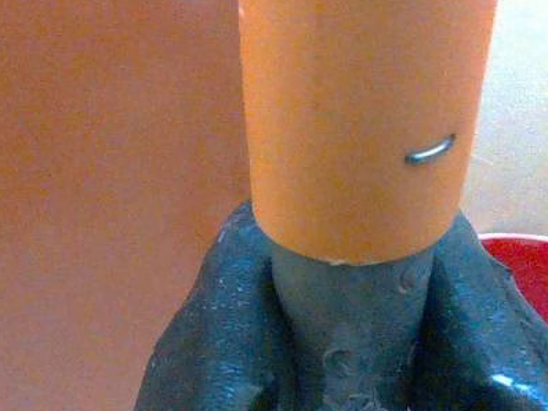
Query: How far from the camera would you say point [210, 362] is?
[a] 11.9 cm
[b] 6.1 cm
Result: [b] 6.1 cm
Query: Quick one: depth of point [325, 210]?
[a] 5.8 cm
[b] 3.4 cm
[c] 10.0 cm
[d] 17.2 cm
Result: [a] 5.8 cm
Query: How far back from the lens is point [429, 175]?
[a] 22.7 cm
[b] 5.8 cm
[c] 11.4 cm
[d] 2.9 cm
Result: [b] 5.8 cm
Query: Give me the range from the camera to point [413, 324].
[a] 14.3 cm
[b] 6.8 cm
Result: [b] 6.8 cm
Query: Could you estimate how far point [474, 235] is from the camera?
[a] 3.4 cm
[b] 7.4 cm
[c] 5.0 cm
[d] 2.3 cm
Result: [b] 7.4 cm
